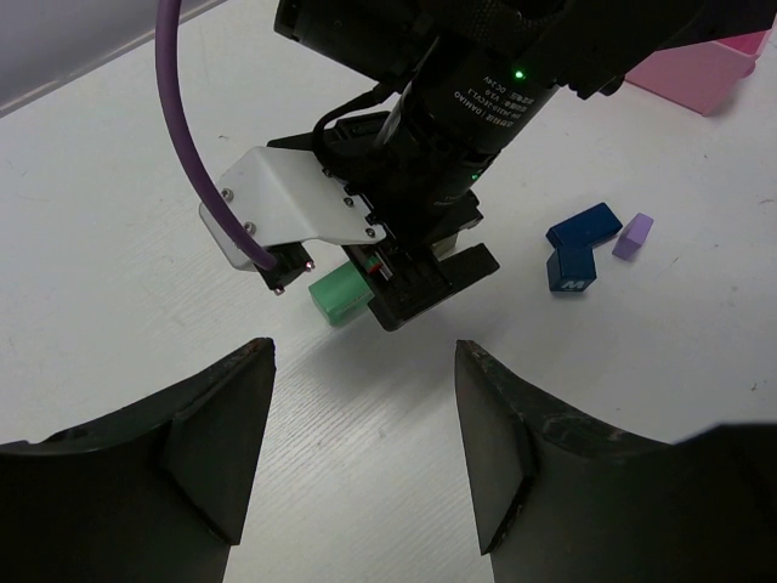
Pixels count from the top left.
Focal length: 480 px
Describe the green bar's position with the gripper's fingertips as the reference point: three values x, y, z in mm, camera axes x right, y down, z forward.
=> [-26, -17, 233]
